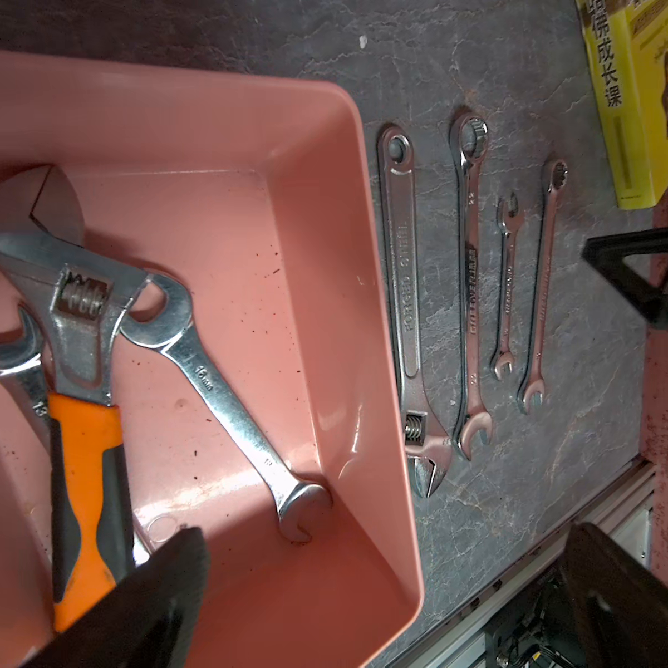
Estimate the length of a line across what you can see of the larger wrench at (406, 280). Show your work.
Physical size: about 25.2 cm
Endpoints: (386, 127), (434, 490)
Size in the image = sqrt((434 - 386)^2 + (490 - 127)^2) = 366 px
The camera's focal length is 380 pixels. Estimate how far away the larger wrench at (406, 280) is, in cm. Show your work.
Distance from the camera = focal length * physical size / size in the image = 380 * 25.2 / 366 = 26.2 cm
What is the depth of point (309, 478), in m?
0.24
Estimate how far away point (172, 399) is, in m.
0.19
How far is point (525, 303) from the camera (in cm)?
36.6
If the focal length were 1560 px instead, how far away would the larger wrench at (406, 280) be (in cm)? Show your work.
Distance from the camera = focal length * physical size / size in the image = 1560 * 25.2 / 366 = 107.4 cm
